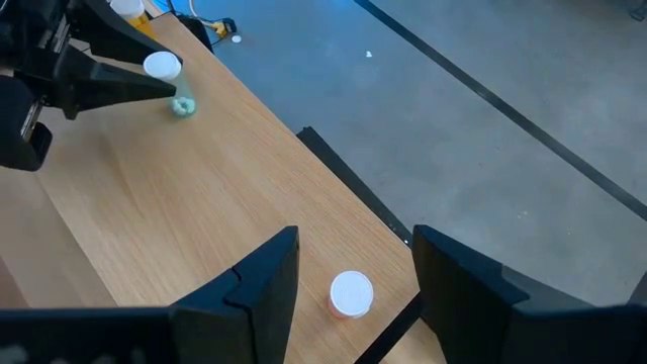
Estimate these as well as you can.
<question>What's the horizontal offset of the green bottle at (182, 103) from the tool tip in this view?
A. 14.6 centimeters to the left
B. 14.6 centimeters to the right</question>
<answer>A</answer>
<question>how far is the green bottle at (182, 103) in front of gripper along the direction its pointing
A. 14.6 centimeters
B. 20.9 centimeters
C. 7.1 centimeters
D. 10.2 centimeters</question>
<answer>B</answer>
